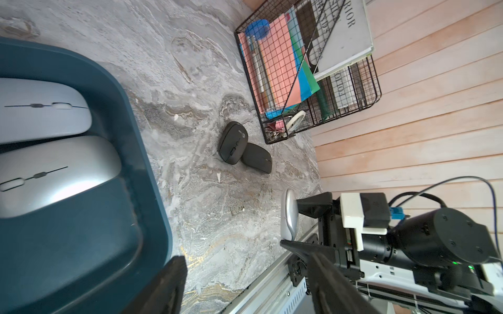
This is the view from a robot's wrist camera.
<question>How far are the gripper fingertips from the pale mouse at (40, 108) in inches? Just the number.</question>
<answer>9.6</answer>
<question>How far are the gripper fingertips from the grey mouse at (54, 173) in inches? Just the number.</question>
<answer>8.4</answer>
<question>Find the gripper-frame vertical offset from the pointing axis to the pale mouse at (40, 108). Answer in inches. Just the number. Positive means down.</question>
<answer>-2.1</answer>
